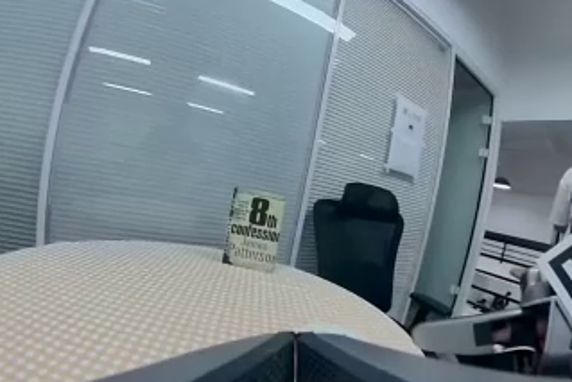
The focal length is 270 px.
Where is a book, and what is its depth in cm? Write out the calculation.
Pixel: (255, 228)
Edge pixels: (228, 225), (280, 233)
Size in the image = sqrt((280 - 228)^2 + (233 - 225)^2) = 53 px
Physical size: about 16.5 cm
Distance = focal length * physical size / size in the image = 270 * 16.5 / 53 = 84.1 cm
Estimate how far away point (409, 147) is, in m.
1.596
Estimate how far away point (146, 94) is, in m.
0.908
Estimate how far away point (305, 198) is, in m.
1.290
